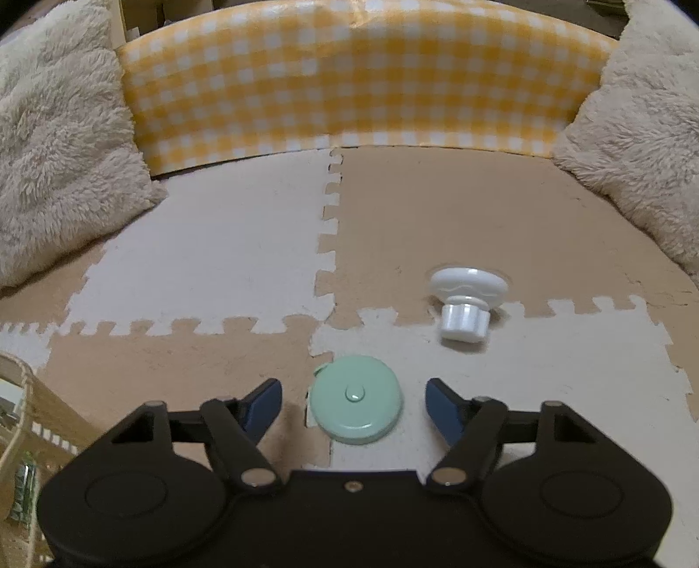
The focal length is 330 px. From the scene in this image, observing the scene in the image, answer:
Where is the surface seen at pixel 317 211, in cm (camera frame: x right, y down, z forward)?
(-3.8, -8.9, 30.6)

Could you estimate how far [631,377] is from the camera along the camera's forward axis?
0.165 meters

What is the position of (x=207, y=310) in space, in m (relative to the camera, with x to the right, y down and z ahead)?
(-0.114, 0.005, 0.232)

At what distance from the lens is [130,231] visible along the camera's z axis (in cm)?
32.4

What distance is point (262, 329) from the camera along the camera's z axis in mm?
217

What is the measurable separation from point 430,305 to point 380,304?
0.035 metres

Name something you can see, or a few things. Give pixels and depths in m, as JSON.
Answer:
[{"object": "white knob", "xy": [465, 302], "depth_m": 0.181}, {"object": "mint round case", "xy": [356, 404], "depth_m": 0.164}, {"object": "foam mat", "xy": [210, 258], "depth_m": 0.273}]

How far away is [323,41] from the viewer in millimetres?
275

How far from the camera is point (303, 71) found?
308 millimetres

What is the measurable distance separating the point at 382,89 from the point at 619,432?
41.2 cm

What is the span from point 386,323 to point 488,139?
339mm

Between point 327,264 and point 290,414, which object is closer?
point 290,414

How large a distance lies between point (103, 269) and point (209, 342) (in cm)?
20.3

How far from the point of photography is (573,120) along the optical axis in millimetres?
341

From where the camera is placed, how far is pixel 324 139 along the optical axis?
1.298 ft

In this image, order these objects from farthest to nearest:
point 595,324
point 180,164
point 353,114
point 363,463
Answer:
point 180,164
point 353,114
point 595,324
point 363,463

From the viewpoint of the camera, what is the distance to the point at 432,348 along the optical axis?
0.652 ft

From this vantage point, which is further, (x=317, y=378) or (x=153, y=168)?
(x=153, y=168)
